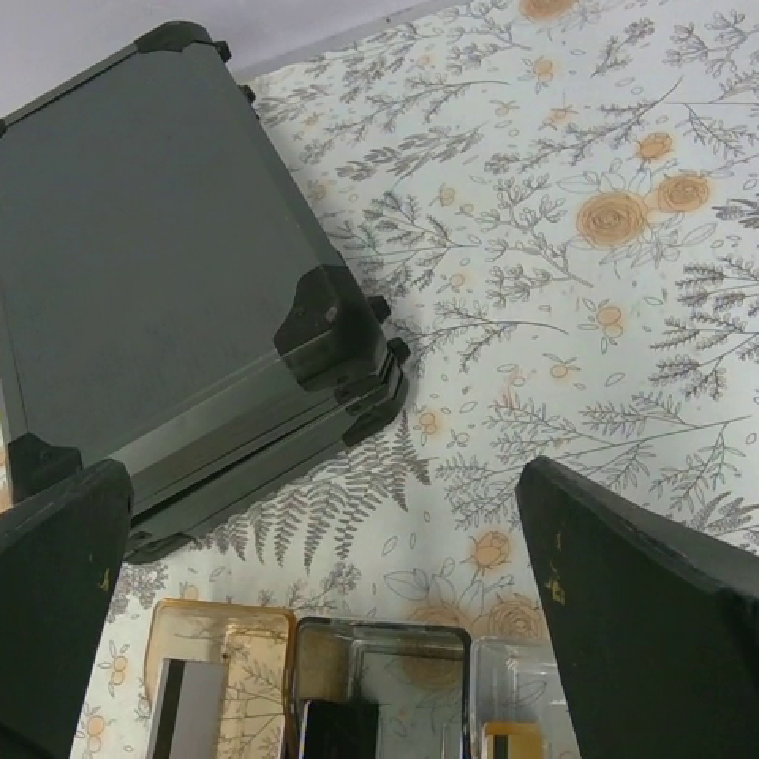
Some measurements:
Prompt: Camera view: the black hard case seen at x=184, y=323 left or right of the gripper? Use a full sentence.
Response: To grasp the black hard case seen at x=184, y=323, the jaws have to slide left.

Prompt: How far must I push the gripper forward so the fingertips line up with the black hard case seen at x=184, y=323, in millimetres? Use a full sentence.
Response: Projected onto the approach axis, the distance from the fingertips to the black hard case seen at x=184, y=323 comes to 175 mm.

